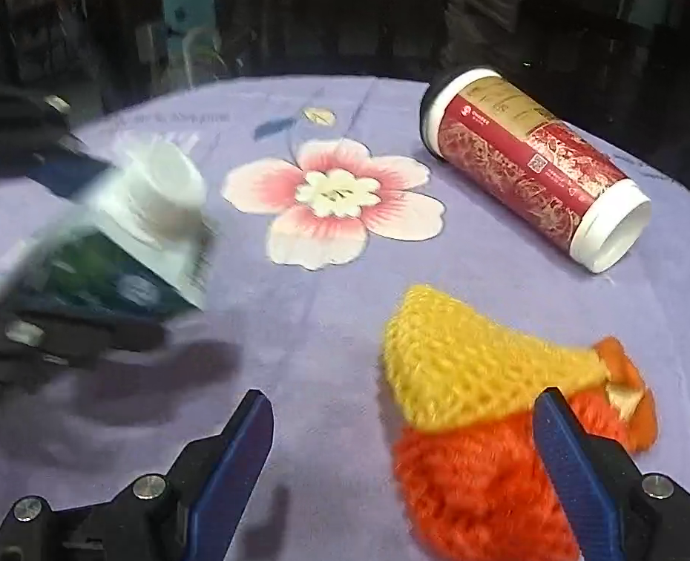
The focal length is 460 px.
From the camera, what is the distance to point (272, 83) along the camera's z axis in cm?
50.2

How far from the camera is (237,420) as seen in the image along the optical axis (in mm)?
103

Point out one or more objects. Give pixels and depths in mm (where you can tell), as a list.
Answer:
- yellow foam fruit net (461, 358)
- orange foam net (483, 492)
- white lid (612, 226): 227 mm

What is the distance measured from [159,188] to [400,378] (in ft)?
0.339

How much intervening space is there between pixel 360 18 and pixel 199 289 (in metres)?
1.535

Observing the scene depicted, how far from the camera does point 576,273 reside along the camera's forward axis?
0.264 metres

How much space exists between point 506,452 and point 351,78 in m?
0.486

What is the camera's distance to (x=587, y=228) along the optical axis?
0.238 meters

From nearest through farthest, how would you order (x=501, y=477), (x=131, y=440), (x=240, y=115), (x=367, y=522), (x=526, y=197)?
(x=501, y=477) → (x=367, y=522) → (x=131, y=440) → (x=526, y=197) → (x=240, y=115)

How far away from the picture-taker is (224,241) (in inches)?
11.41

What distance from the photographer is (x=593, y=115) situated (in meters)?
1.236

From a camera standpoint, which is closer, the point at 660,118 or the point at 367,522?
the point at 367,522

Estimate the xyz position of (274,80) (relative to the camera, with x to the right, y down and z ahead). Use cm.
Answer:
(-9.1, -23.9, 51.0)

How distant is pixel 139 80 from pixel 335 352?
96.7 centimetres

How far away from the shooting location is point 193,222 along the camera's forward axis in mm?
137

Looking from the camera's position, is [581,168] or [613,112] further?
[613,112]

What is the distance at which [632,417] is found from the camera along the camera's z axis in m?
0.168

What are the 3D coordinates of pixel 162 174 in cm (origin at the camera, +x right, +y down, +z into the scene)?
(-5.5, -3.1, 12.7)
